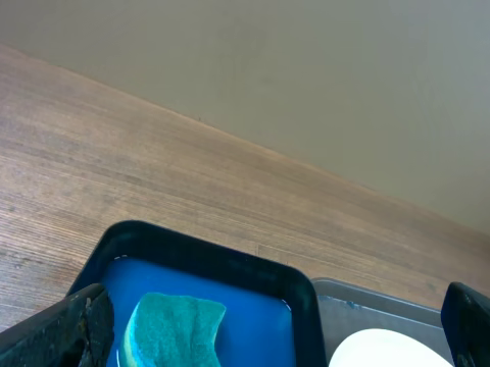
In the approach direction, what's the distance between the fingertips and the sponge? [m]
Answer:
0.089 metres.
Sideways and up-down adjustment to point the claw at the sponge? [m]
Answer:
0.072 metres to the left and 0.116 metres down.
